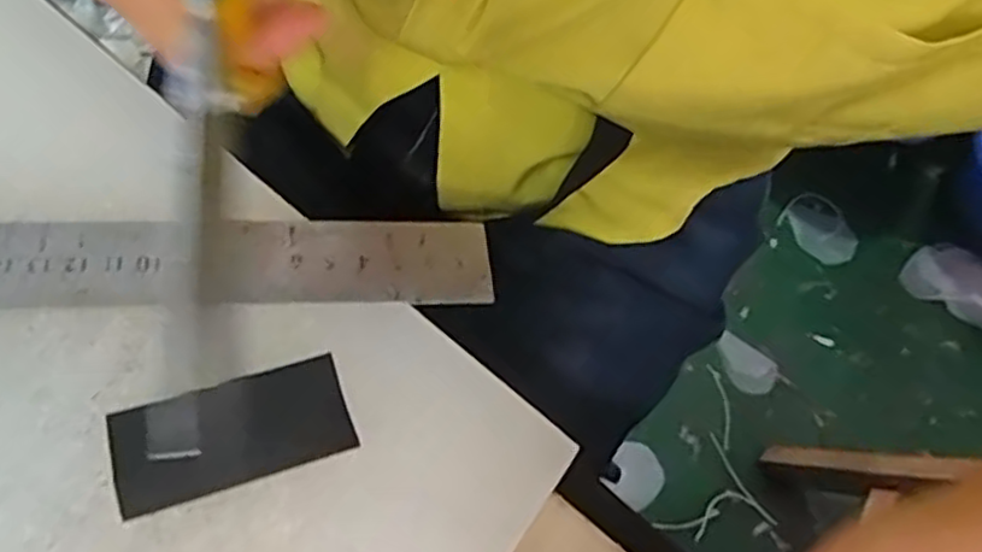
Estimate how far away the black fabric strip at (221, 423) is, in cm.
19.5
